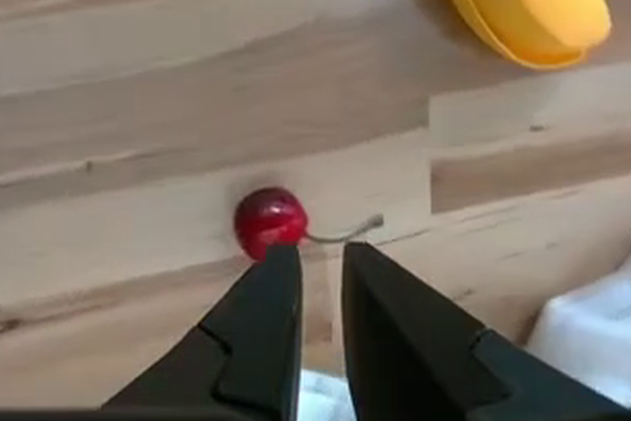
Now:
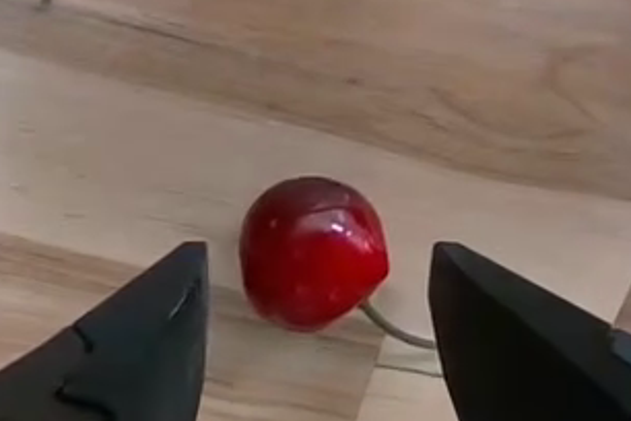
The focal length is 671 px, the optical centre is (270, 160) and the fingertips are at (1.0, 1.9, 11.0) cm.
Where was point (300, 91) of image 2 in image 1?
[233, 151]
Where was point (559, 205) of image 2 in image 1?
[376, 146]
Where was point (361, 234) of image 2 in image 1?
[290, 206]
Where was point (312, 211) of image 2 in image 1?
[264, 207]
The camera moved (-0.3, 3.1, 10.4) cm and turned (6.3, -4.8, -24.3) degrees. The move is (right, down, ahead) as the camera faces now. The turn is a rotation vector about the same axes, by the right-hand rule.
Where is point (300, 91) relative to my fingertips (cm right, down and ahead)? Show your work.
Match in image 1: (233, 151)
Lens distortion: small
With the camera's turn undone = (233, 151) rotated by (-6.3, 4.8, 24.3) degrees = (279, 220)
Parallax in y = 220 − 91 = 129 px
Pixels from centre = 220 − 160 = 60 px
Depth = (focal length × move down − pixels from centre × move ahead) ÷ parallax = (671 × 3.1 − 60 × 10.4) ÷ 129 = (2080.1 − 624) ÷ 129 = 1456.1 ÷ 129 = 11.3 cm
Right of the camera = (x − centre x) × depth ÷ focal length = (300 − 270) × 11.3 ÷ 671 = 0.5 cm
Down from the camera = (y − centre y) × depth ÷ focal length = (91 − 160) × 11.3 ÷ 671 = -1.2 cm
From the fingertips = (right, down, depth) − fingertips = (0.5, -1.2, 11.3) − (1.0, 1.9, 11.0) = (-0.5, -3.1, 0.3) cm
Between the fingers? no
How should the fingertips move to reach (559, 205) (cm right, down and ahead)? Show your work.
Match in image 1: (376, 146)
Lens distortion: small
With the camera's turn undone = (376, 146) rotated by (-6.3, 4.8, 24.3) degrees = (415, 276)
Parallax in x = 415 − 559 = -144 px
Pixels from centre = 415 − 270 = 145 px
Depth = (focal length × move right − pixels from centre × move ahead) ÷ parallax = (671 × (-0.3) − 145 × 10.4) ÷ (-144) = (-201.3 − 1508) ÷ (-144) = -1709.3 ÷ (-144) = 11.9 cm
Right of the camera = (x − centre x) × depth ÷ focal length = (559 − 270) × 11.9 ÷ 671 = 5.1 cm
Down from the camera = (y − centre y) × depth ÷ focal length = (205 − 160) × 11.9 ÷ 671 = 0.8 cm
From the fingertips = (right, down, depth) − fingertips = (5.1, 0.8, 11.9) − (1.0, 1.9, 11.0) = (4.1, -1.1, 0.9) cm
Between the fingers? maybe
